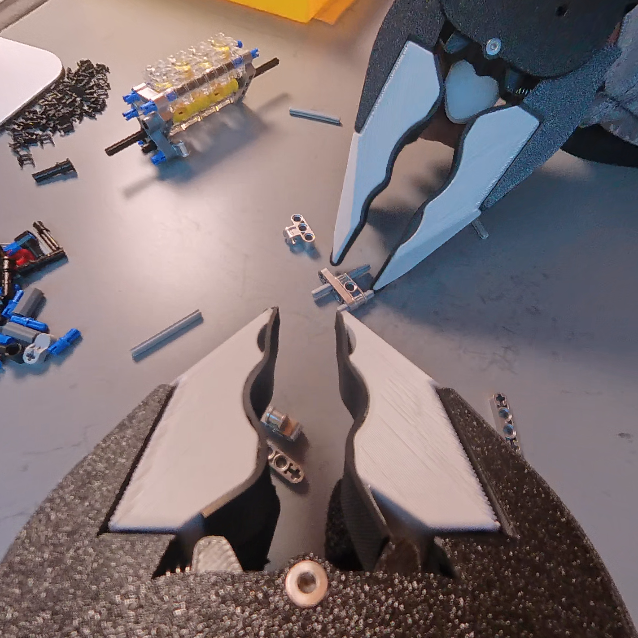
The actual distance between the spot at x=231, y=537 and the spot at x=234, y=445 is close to 2 cm.
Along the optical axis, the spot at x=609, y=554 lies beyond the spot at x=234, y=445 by 7 cm.
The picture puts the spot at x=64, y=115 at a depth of 26 cm.
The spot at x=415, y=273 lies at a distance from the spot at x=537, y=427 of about 11 cm.
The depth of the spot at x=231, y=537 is 6 cm.
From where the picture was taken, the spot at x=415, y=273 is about 22 cm away.
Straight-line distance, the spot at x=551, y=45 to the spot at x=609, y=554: 21 cm.
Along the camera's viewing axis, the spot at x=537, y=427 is 18 cm out.
